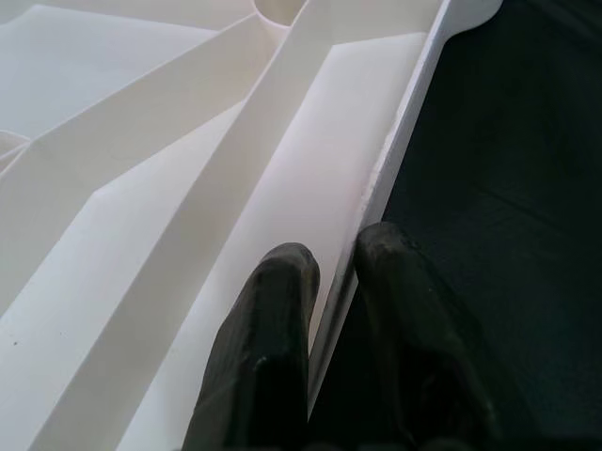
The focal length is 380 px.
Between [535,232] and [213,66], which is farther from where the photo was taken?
[213,66]

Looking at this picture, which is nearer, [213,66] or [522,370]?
[522,370]

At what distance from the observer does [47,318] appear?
14.5 cm

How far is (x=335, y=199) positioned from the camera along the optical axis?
14.7 cm

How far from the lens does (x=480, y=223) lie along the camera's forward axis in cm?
13.6

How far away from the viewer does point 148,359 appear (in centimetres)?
12.3

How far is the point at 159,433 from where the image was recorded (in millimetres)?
117

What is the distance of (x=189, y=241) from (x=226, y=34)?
4.24 inches

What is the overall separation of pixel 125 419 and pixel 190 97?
0.445ft

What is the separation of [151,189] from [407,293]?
5.36 inches

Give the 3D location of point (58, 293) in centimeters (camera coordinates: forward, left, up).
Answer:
(15.1, 9.7, -2.9)

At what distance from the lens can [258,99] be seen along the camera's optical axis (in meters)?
0.154

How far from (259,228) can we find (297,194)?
0.069ft

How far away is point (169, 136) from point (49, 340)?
0.099m

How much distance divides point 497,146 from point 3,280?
8.06 inches

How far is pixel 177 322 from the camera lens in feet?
0.435

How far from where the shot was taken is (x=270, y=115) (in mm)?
160

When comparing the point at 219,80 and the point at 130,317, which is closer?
the point at 130,317

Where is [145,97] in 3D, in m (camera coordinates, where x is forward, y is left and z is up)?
(0.175, 0.073, 0.057)

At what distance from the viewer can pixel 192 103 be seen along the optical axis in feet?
0.592

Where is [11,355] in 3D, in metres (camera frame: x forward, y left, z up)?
(0.139, 0.107, -0.050)
